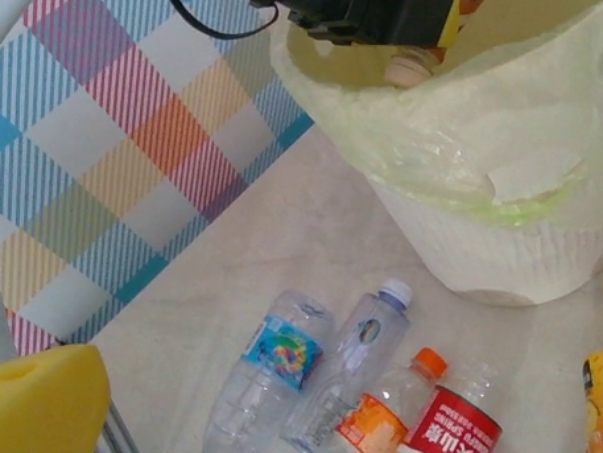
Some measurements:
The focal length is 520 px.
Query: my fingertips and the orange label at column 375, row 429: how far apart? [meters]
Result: 0.378
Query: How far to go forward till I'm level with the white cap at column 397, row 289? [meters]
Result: 0.351
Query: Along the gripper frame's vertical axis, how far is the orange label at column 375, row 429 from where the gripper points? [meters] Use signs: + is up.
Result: -0.306
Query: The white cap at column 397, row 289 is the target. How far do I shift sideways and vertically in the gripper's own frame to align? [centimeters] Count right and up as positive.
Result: +4.0, -26.4
